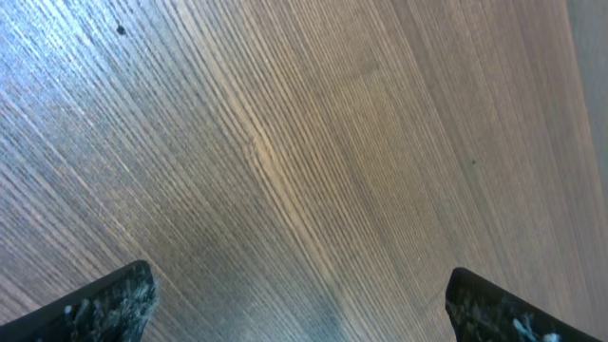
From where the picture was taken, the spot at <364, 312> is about 7 inches away.
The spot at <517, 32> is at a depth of 11 inches.
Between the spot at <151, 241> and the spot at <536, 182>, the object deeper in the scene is the spot at <536, 182>.
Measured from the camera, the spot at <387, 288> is 8 inches away.
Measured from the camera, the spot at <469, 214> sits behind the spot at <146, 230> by 4 inches.
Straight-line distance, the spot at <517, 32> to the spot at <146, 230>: 13 inches.
